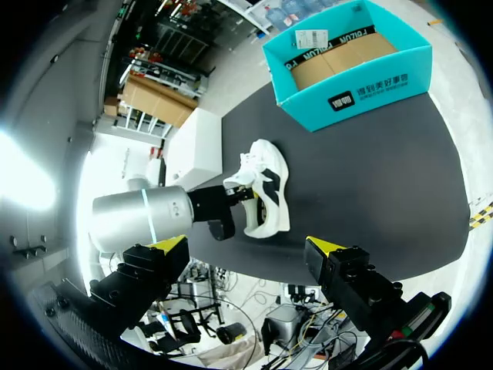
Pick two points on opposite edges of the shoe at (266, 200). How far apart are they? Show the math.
Physical size: about 23.4 cm
Edge pixels: (246, 153), (279, 230)
Size in pixels = sqrt((279 - 246)^2 + (230 - 153)^2) = 84 px
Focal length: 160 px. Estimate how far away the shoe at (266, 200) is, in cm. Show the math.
Depth = focal length * physical size / size in pixels = 160 * 23.4 / 84 = 44.6 cm
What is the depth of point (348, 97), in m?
0.26
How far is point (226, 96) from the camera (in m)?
2.40
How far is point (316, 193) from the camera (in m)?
0.39
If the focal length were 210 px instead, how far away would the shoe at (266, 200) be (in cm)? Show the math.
Depth = focal length * physical size / size in pixels = 210 * 23.4 / 84 = 58.5 cm
